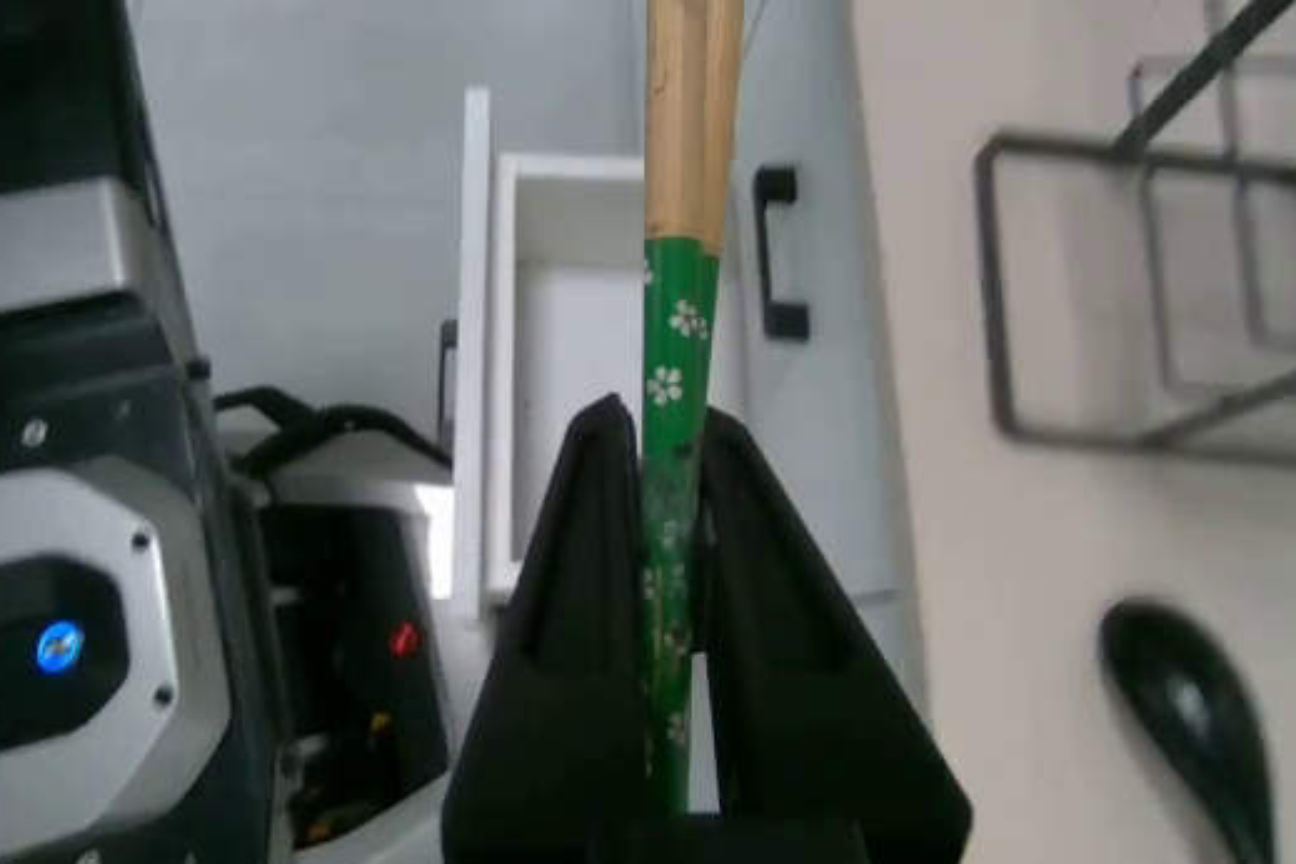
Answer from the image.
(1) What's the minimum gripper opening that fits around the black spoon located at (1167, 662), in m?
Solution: That'd be about 0.030 metres.
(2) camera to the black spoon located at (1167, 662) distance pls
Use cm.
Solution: Close to 24.9 centimetres.
